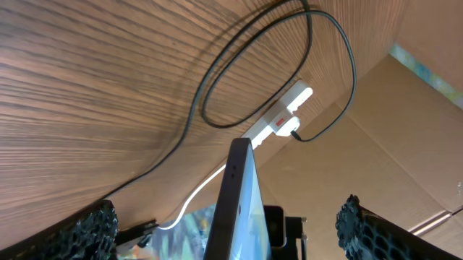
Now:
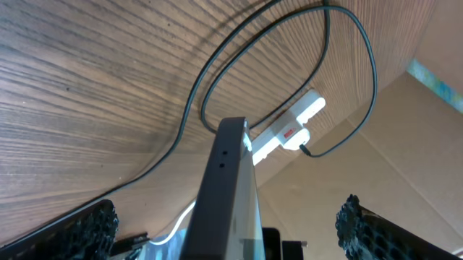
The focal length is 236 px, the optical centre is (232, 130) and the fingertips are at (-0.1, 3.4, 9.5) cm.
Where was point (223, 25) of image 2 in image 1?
[218, 38]
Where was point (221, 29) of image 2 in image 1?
[217, 41]
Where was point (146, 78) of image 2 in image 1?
[155, 87]
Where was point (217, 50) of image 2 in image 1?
[216, 59]
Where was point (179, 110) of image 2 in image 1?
[183, 110]
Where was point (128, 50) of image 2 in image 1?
[141, 67]
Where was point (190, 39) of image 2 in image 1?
[191, 52]
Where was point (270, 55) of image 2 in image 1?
[260, 56]
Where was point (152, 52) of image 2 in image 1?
[160, 66]
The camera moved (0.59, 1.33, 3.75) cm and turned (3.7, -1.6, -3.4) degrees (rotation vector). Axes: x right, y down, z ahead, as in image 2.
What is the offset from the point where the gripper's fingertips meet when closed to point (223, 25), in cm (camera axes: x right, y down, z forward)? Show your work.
Same point in image 1: (218, 38)
Lens distortion: small
With the camera's turn undone = (218, 38) rotated by (-3.7, 1.6, 3.4) degrees = (230, 55)
Disparity in y = 55 - 25 = 30 px
Pixels from centre = 55 - 130 = -75 px
Depth = (focal length * move down - pixels from centre * move ahead) / disparity = (236 * 1.33 - (-75) * 3.75) / 30 = (313.88 - (-281.25)) / 30 = 595.13 / 30 = 19.8 cm
Right of the camera = (x - centre x) * depth / focal length = (223 - 232) * 19.8 / 236 = -0.8 cm
Down from the camera = (y - centre y) * depth / focal length = (25 - 130) * 19.8 / 236 = -8.8 cm
From the fingertips = (right, down, depth) - fingertips = (-0.8, -8.8, 19.8) - (-0.1, 3.4, 9.5) = (-0.7, -12.2, 10.3) cm
Between the fingers? no
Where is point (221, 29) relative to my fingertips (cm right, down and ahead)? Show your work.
Same point in image 1: (217, 41)
Lens distortion: small
With the camera's turn undone = (217, 41) rotated by (-3.7, 1.6, 3.4) degrees = (229, 58)
Disparity in y = 58 - 29 = 29 px
Pixels from centre = 58 - 130 = -72 px
Depth = (focal length * move down - pixels from centre * move ahead) / disparity = (236 * 1.33 - (-72) * 3.75) / 29 = (313.88 - (-270)) / 29 = 583.88 / 29 = 20.1 cm
Right of the camera = (x - centre x) * depth / focal length = (221 - 232) * 20.1 / 236 = -0.9 cm
Down from the camera = (y - centre y) * depth / focal length = (29 - 130) * 20.1 / 236 = -8.6 cm
From the fingertips = (right, down, depth) - fingertips = (-0.9, -8.6, 20.1) - (-0.1, 3.4, 9.5) = (-0.8, -12.0, 10.6) cm
Between the fingers? no
